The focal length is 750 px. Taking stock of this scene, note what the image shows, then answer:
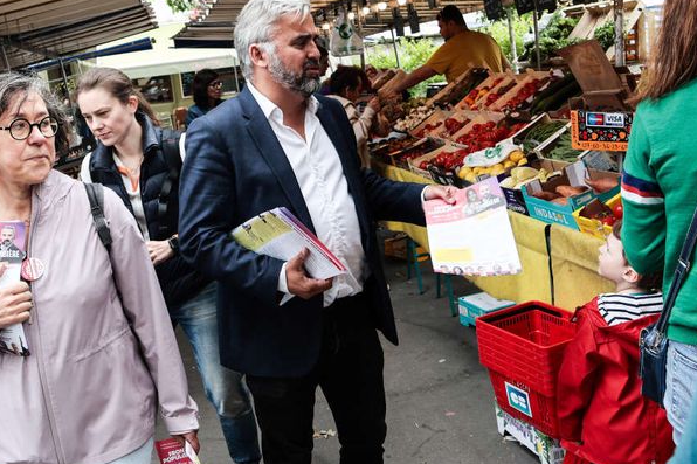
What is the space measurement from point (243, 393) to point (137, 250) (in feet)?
4.93

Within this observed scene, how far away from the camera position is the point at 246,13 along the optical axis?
2436mm

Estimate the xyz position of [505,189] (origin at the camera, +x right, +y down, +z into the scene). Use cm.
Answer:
(88, -24, 425)

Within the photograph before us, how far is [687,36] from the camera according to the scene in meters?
1.86

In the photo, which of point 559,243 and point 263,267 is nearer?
point 263,267

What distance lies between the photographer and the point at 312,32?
2.42 m

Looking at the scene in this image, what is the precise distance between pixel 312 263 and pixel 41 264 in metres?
0.78

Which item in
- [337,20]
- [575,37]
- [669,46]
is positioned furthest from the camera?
[575,37]

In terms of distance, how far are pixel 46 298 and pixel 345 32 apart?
926 cm

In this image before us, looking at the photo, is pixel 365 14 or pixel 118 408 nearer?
pixel 118 408

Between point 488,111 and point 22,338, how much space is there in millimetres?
4846

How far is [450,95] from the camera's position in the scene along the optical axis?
764 centimetres

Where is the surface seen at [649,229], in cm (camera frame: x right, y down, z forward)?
(78, -1, 200)

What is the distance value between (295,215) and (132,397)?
740mm

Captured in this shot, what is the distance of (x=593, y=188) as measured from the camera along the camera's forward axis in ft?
12.2

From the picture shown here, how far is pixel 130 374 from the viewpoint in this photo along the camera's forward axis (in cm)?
221

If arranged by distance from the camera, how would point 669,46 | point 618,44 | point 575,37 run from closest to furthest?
point 669,46 → point 618,44 → point 575,37

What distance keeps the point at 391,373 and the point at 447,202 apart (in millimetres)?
2580

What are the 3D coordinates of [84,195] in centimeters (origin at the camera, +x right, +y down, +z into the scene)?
(-80, -11, 223)

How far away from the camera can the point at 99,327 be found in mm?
2153

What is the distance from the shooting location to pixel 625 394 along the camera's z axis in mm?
2533

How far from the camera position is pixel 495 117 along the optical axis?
239 inches

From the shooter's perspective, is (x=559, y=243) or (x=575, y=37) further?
(x=575, y=37)
